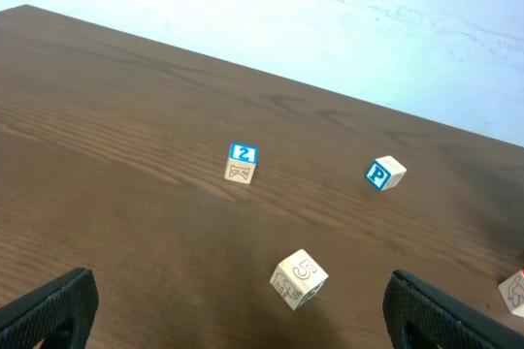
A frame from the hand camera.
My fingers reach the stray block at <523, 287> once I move 26 centimetres right, 14 centimetres down and 14 centimetres forward.
